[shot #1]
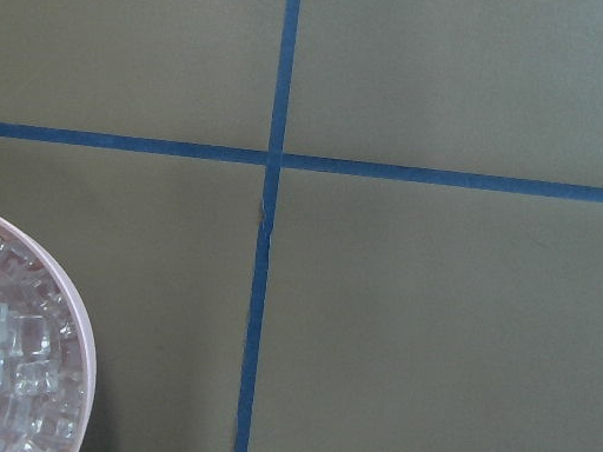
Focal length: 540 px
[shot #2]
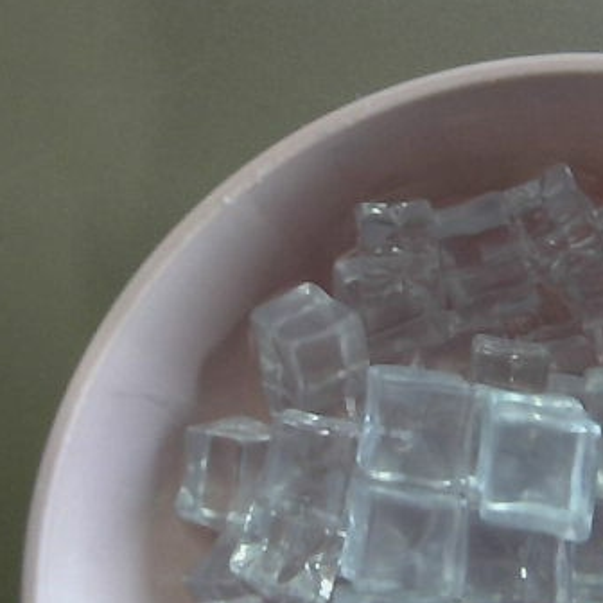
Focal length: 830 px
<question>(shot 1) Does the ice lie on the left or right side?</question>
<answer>left</answer>
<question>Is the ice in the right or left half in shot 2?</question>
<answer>right</answer>
